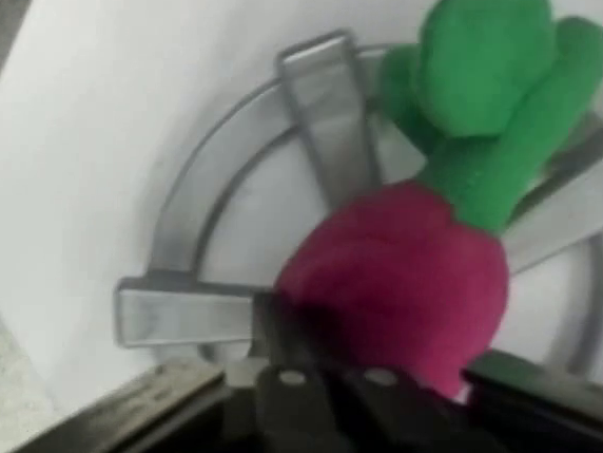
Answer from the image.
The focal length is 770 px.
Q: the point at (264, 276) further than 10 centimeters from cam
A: yes
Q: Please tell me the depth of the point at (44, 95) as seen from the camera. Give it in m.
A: approximately 0.208 meters
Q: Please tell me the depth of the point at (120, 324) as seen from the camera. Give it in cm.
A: approximately 20.0 centimeters
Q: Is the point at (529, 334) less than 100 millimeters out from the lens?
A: no
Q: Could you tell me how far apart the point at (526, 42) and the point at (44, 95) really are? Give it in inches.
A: approximately 4.9 inches
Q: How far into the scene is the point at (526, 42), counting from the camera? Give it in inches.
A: approximately 6.1 inches
